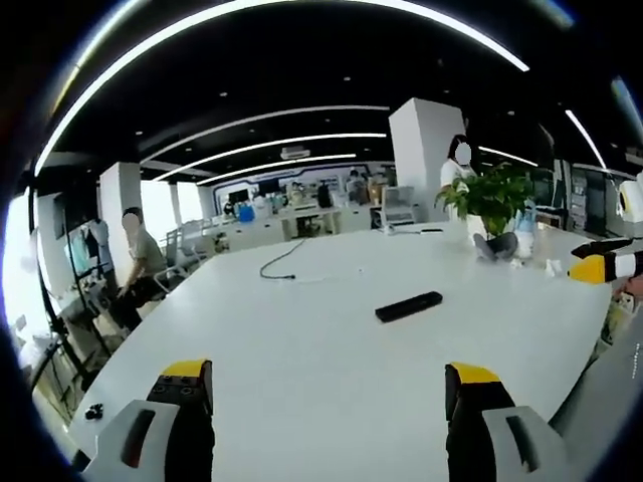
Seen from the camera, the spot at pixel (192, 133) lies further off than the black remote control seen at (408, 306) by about 2.0 m.
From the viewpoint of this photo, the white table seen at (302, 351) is 0.3 m away.
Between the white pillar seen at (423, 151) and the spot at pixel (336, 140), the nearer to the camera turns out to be the white pillar seen at (423, 151).
